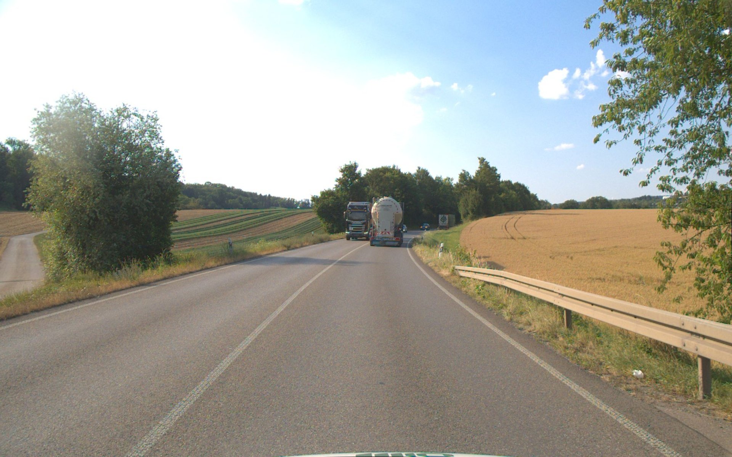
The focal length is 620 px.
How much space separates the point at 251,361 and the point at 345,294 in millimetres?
7371

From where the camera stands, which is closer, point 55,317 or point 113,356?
point 113,356

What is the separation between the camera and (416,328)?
9528 mm

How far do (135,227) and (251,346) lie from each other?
25.6 m

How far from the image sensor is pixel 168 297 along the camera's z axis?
43.4 ft

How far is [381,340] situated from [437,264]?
17.9 meters

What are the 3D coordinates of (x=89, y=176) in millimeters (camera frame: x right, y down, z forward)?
(-12705, -2049, 27628)

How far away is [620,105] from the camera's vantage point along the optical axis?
11.8m

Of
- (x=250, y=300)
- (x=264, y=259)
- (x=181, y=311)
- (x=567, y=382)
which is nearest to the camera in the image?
(x=567, y=382)

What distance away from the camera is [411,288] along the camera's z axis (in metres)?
16.0

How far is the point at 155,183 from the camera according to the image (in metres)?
29.5

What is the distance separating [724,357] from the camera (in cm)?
543

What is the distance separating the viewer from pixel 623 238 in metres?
71.5

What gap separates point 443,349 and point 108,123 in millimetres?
26848

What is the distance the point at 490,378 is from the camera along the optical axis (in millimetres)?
6415

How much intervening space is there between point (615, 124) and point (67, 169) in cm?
2375

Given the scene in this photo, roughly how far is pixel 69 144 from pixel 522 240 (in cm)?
5451

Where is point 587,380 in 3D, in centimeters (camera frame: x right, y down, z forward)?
(229, 158, 654)

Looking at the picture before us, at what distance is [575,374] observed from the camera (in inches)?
268

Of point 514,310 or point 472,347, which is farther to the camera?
point 514,310

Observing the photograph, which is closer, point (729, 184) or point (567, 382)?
point (567, 382)

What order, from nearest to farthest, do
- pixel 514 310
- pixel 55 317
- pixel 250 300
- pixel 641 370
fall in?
pixel 641 370 → pixel 55 317 → pixel 514 310 → pixel 250 300

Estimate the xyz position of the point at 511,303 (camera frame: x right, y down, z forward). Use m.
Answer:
(2.87, 1.54, 12.67)
